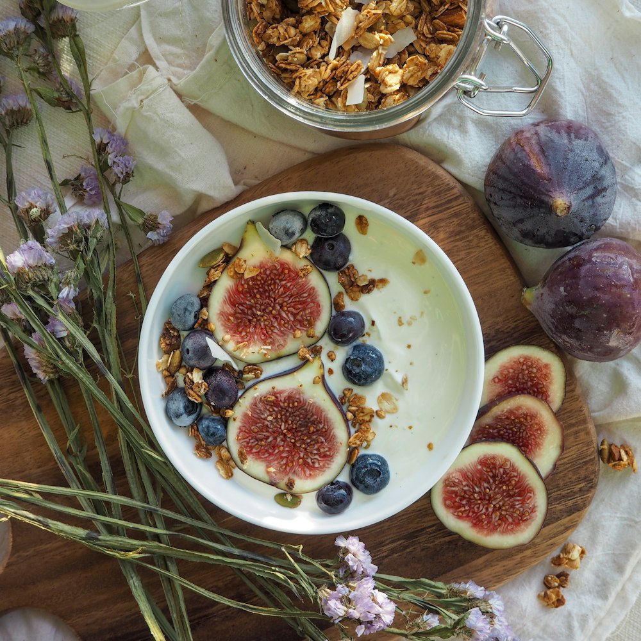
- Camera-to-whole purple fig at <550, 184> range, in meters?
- approximately 0.389 m
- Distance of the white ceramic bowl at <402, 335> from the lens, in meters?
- approximately 0.414 m
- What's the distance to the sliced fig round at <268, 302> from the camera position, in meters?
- approximately 0.415 m
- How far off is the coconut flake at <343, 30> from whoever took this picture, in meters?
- approximately 0.380 m
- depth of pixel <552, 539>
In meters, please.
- approximately 0.426 m
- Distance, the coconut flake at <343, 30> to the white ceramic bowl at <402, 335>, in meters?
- approximately 0.127 m
